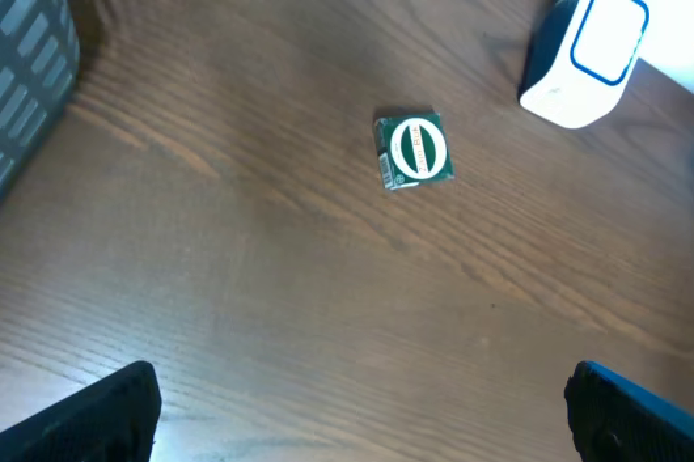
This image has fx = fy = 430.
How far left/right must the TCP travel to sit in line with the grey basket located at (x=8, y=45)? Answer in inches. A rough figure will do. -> Left 7 in
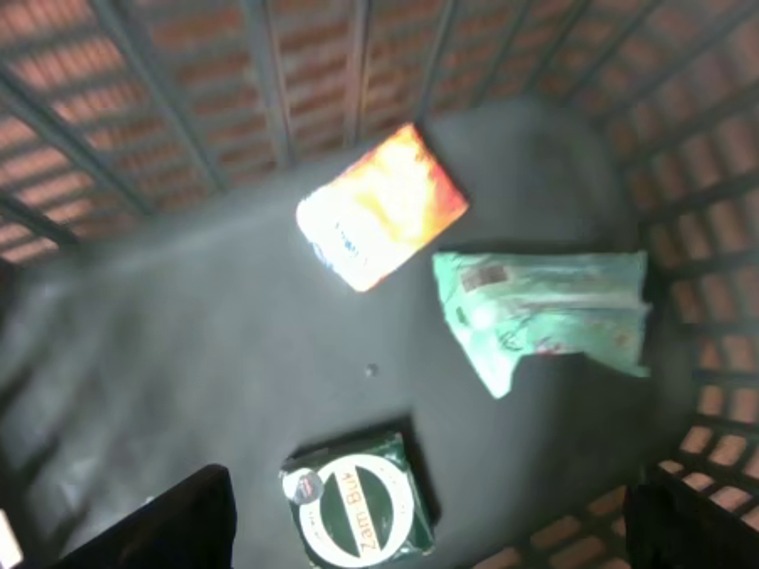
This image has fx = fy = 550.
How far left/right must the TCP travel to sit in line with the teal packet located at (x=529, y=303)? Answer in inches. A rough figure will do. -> Right 2 in
